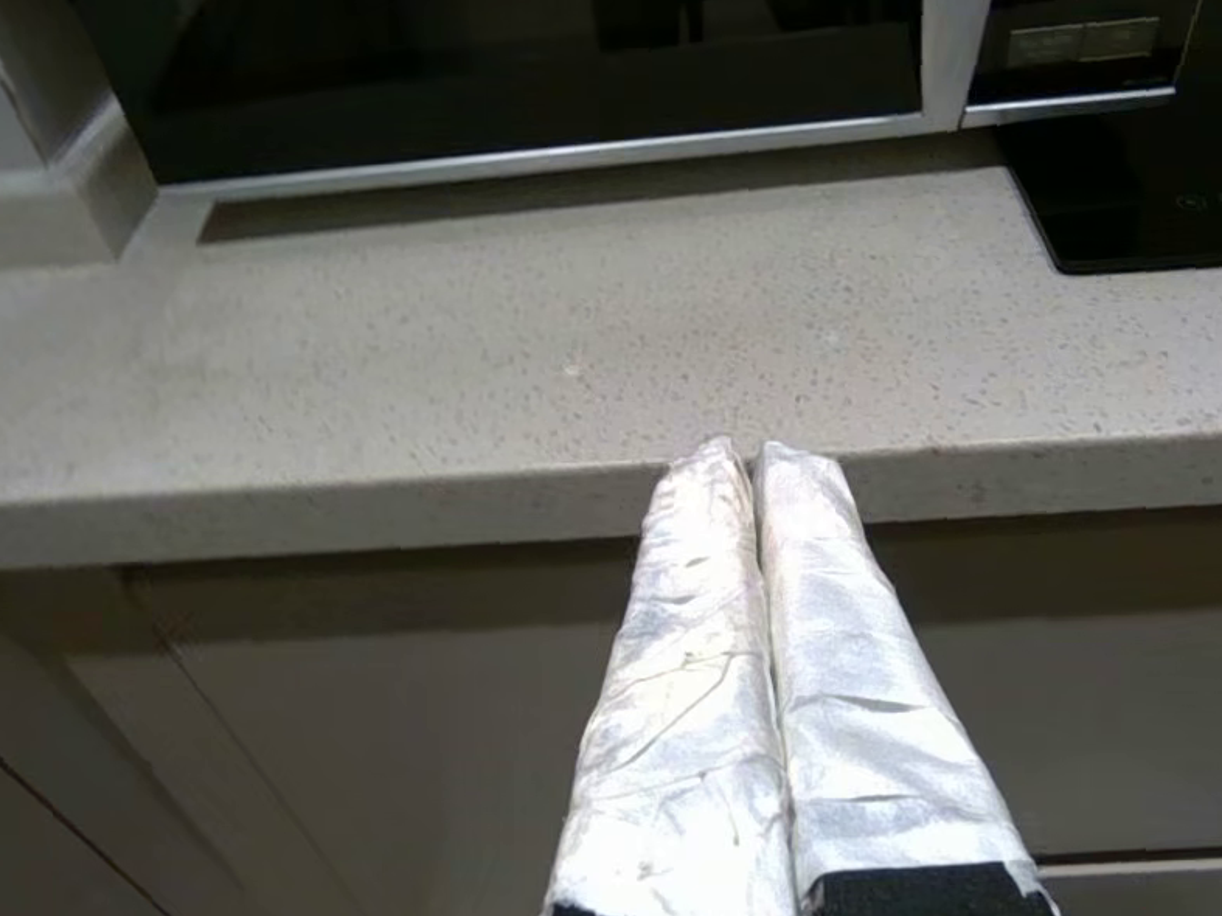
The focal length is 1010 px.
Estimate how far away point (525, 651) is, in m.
0.454
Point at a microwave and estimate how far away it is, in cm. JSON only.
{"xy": [314, 79], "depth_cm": 43.8}
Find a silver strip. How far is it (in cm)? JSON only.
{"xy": [528, 162], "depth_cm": 46.4}
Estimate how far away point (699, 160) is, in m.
0.513
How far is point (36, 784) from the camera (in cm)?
48.2
